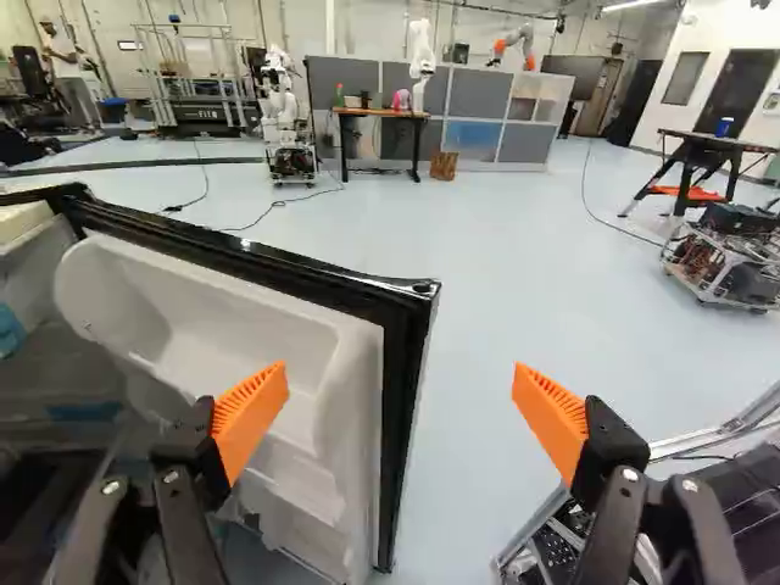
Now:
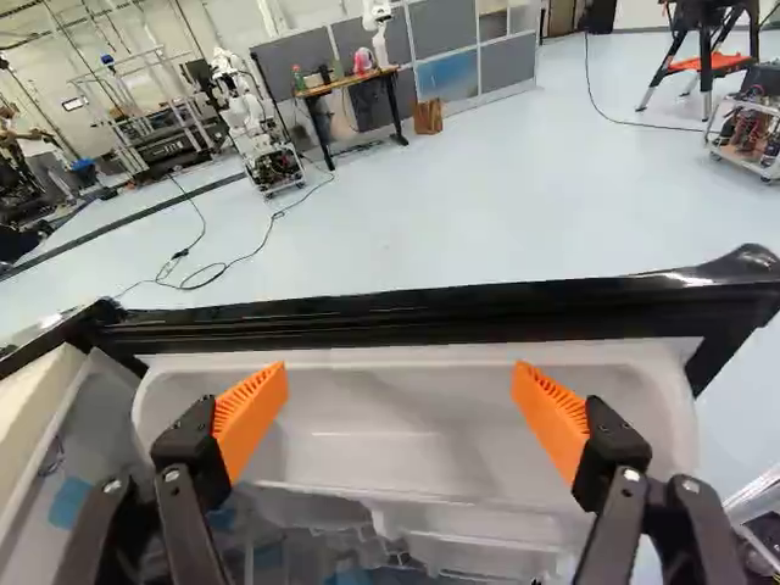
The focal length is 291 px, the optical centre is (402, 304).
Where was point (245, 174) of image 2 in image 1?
[263, 160]
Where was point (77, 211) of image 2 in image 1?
[92, 141]
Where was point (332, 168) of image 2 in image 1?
[345, 180]
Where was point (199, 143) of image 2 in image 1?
[233, 119]
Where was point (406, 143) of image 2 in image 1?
[418, 180]
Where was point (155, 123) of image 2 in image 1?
[199, 88]
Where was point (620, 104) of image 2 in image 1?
[607, 206]
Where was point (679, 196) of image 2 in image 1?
[623, 294]
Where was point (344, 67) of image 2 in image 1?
[383, 100]
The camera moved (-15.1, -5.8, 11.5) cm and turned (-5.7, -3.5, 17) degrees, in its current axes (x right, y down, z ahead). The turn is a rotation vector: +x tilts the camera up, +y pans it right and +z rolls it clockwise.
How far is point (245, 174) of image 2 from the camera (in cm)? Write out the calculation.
Same point in image 1: (263, 160)
Lens distortion: small
Corrected for the turn = (263, 160) rotated by (5.7, 3.5, -17) degrees = (238, 174)
Shift in x = 238 - 245 = -7 px, too small to triangulate
Estimated depth: about 384.0 cm
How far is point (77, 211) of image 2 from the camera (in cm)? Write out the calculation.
Same point in image 1: (92, 141)
Lens distortion: too large to triangulate
Estimated depth: about 452.7 cm
